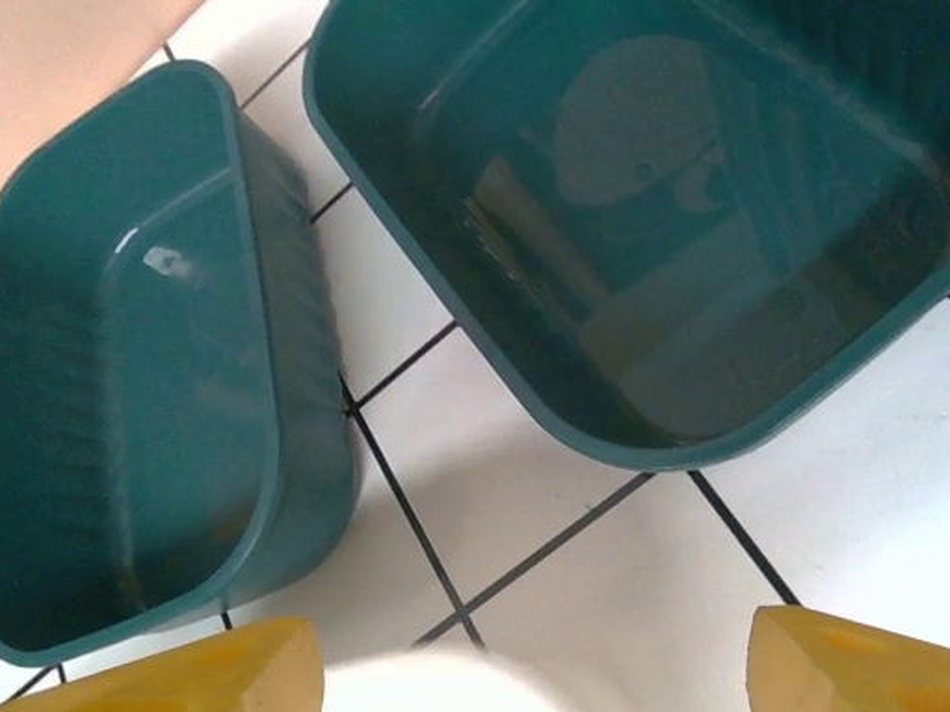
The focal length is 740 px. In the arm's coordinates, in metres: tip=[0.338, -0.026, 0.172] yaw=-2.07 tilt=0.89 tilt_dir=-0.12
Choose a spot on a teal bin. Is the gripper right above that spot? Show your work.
Teal bin: pixel (162, 463)
Going straight down, the gripper lands at: (742, 642)
Error right in the image ≈ -0.260 m
Error up in the image ≈ 0.085 m
Image right, in the arm's axes = (cos(yaw), sin(yaw)) = (cos(-2.07), sin(-2.07)) = (-0.479, -0.878)
Image up, in the arm's axes = (-sin(yaw), cos(yaw)) = (0.878, -0.479)
Move = error right × image right + error up × image up = -0.260 × (-0.479, -0.878) + 0.085 × (0.878, -0.479) = (0.199, 0.188) m
New position = tip + move = (0.338, -0.026) + (0.199, 0.188) = (0.537, 0.162) m
Length of the move = √(0.199² + 0.188²) = 0.274 m
Lined up (within 0.02 m)? 0.274 ≥ 0.02, so no
